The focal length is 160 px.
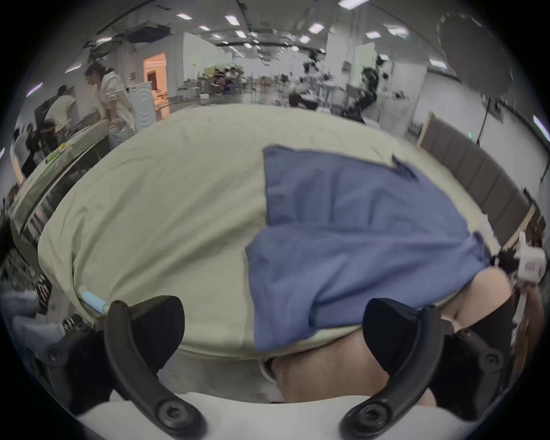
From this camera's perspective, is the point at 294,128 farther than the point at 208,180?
Yes

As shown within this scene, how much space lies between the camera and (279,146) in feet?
1.22

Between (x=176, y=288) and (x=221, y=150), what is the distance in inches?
12.51

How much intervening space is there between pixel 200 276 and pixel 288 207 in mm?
151

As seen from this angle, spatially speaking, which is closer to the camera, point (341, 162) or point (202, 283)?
point (202, 283)

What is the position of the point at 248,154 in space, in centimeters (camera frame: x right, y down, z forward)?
(-6.1, -15.1, 34.6)

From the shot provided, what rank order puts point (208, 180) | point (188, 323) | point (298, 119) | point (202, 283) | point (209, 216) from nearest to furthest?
point (188, 323) → point (202, 283) → point (209, 216) → point (208, 180) → point (298, 119)

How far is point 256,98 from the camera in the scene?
425.2cm

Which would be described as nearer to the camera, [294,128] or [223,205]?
[223,205]

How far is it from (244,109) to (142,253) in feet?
2.89

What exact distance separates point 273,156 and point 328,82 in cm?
399.4

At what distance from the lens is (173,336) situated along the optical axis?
0.06 metres

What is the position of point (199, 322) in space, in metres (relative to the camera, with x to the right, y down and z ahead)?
(-0.074, 0.100, 0.128)

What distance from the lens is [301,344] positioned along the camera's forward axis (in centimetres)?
13.0

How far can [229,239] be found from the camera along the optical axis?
197 mm

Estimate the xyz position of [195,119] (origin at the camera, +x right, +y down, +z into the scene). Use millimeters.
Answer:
(-357, -457, 584)

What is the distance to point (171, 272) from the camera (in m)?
0.16

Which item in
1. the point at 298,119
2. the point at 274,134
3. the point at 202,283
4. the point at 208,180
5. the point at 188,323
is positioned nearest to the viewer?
the point at 188,323

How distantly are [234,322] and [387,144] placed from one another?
95.6 cm

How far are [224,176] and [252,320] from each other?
23.9 centimetres

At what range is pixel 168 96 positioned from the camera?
430.9cm

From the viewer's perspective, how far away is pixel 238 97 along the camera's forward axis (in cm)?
434.7

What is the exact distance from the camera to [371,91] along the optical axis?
5.847ft
